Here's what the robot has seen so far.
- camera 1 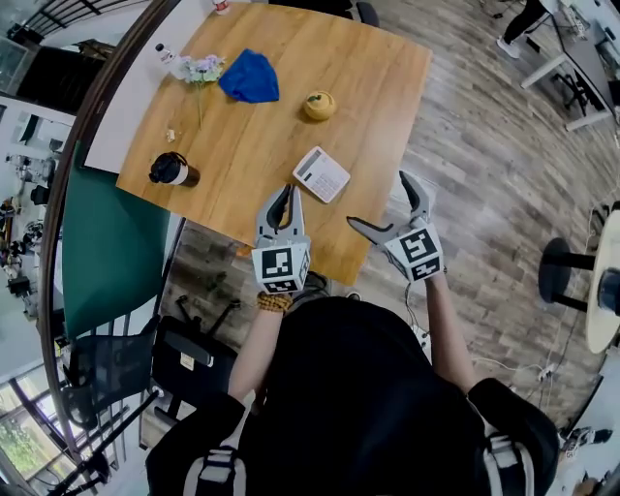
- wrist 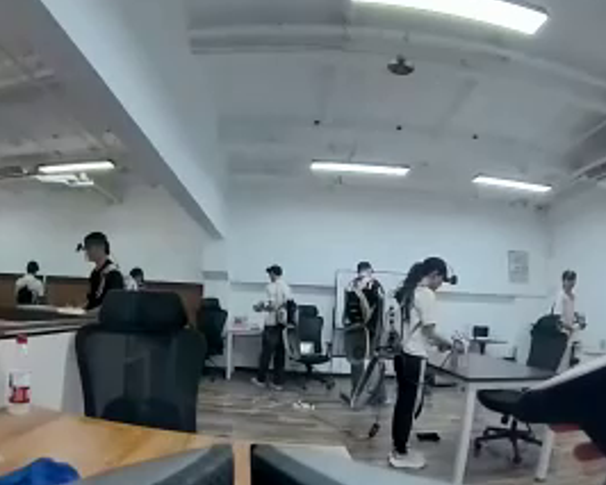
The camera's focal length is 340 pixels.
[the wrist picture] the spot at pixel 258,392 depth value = 3.90 meters
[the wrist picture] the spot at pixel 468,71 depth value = 3.01 meters
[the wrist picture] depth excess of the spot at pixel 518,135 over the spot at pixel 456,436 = 1.46 meters
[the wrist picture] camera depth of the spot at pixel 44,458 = 0.46 meters
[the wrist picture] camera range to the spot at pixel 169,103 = 2.37 meters
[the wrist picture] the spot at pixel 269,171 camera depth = 4.83 meters
